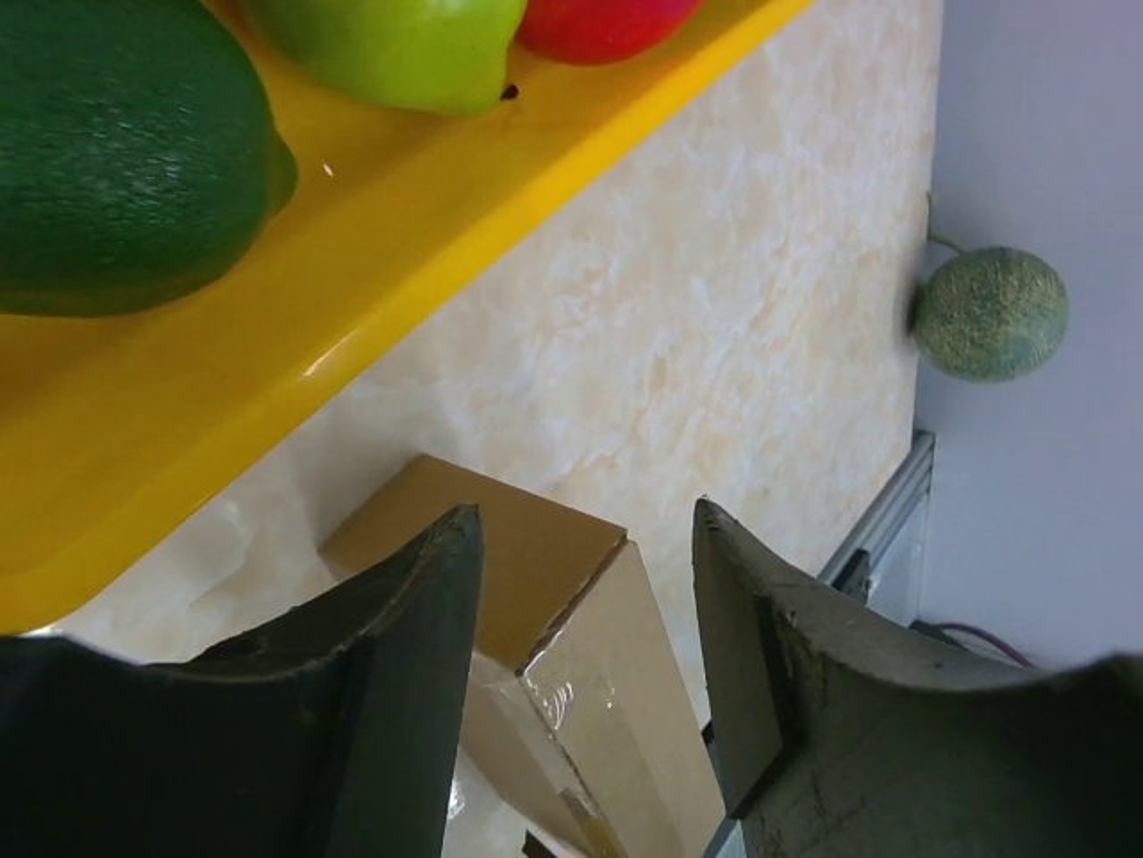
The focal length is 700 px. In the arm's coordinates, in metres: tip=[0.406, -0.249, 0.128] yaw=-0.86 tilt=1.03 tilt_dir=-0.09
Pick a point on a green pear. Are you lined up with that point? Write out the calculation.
Green pear: at (411, 54)
Going straight down, the gripper lands at: (322, 440)
Offset right in the image ≈ -0.002 m
Offset up in the image ≈ 0.100 m
Image right, in the arm's axes = (cos(yaw), sin(yaw)) = (cos(-0.86), sin(-0.86)) = (0.652, -0.758)
Image up, in the arm's axes = (-sin(yaw), cos(yaw)) = (0.758, 0.652)
Move = offset right × image right + offset up × image up = -0.002 × (0.652, -0.758) + 0.100 × (0.758, 0.652) = (0.074, 0.067) m
New position = tip + move = (0.406, -0.249) + (0.074, 0.067) = (0.480, -0.182) m
Length of the move = √(0.074² + 0.067²) = 0.100 m
Lined up (within 0.02 m)? 0.100 ≥ 0.02, so no
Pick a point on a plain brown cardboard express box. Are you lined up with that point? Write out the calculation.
Plain brown cardboard express box: at (581, 728)
Going straight down, the gripper lands at: (322, 440)
Offset right in the image ≈ 0.019 m
Offset up in the image ≈ -0.071 m
Image right, in the arm's axes = (cos(yaw), sin(yaw)) = (cos(-0.86), sin(-0.86)) = (0.652, -0.758)
Image up, in the arm's axes = (-sin(yaw), cos(yaw)) = (0.758, 0.652)
Move = offset right × image right + offset up × image up = 0.019 × (0.652, -0.758) + (-0.071) × (0.758, 0.652) = (-0.041, -0.061) m
New position = tip + move = (0.406, -0.249) + (-0.041, -0.061) = (0.365, -0.310) m
Length of the move = √((-0.041)² + (-0.061)²) = 0.073 m
Lined up (within 0.02 m)? 0.073 ≥ 0.02, so no
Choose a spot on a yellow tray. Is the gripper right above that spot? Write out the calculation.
Yellow tray: at (133, 415)
Going straight down, the gripper lands at: (322, 440)
Offset right in the image ≈ -0.063 m
Offset up in the image ≈ 0.024 m
Image right, in the arm's axes = (cos(yaw), sin(yaw)) = (cos(-0.86), sin(-0.86)) = (0.652, -0.758)
Image up, in the arm's axes = (-sin(yaw), cos(yaw)) = (0.758, 0.652)
Move = offset right × image right + offset up × image up = -0.063 × (0.652, -0.758) + 0.024 × (0.758, 0.652) = (-0.023, 0.063) m
New position = tip + move = (0.406, -0.249) + (-0.023, 0.063) = (0.383, -0.186) m
Length of the move = √((-0.023)² + 0.063²) = 0.067 m
Lined up (within 0.02 m)? 0.067 ≥ 0.02, so no
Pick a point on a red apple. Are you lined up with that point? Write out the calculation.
Red apple: at (565, 31)
Going straight down, the gripper lands at: (322, 440)
Offset right in the image ≈ 0.062 m
Offset up in the image ≈ 0.121 m
Image right, in the arm's axes = (cos(yaw), sin(yaw)) = (cos(-0.86), sin(-0.86)) = (0.652, -0.758)
Image up, in the arm's axes = (-sin(yaw), cos(yaw)) = (0.758, 0.652)
Move = offset right × image right + offset up × image up = 0.062 × (0.652, -0.758) + 0.121 × (0.758, 0.652) = (0.132, 0.032) m
New position = tip + move = (0.406, -0.249) + (0.132, 0.032) = (0.538, -0.217) m
Length of the move = √(0.132² + 0.032²) = 0.136 m
Lined up (within 0.02 m)? 0.136 ≥ 0.02, so no
